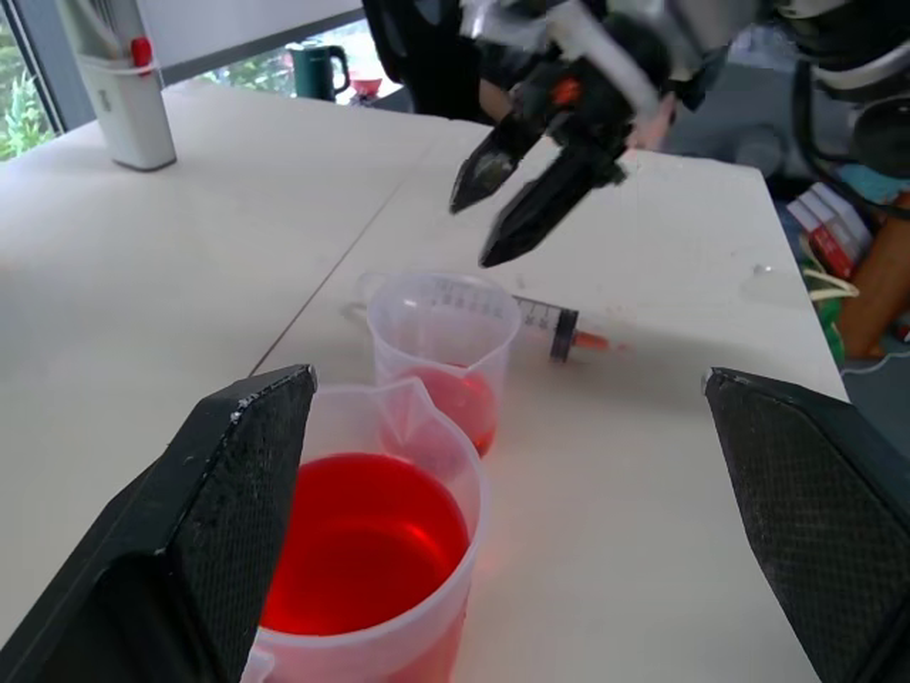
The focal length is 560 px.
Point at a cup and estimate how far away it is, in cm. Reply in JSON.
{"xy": [444, 330], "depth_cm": 31.7}
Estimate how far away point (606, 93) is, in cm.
25.9
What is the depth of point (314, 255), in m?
0.457
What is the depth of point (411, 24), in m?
1.031
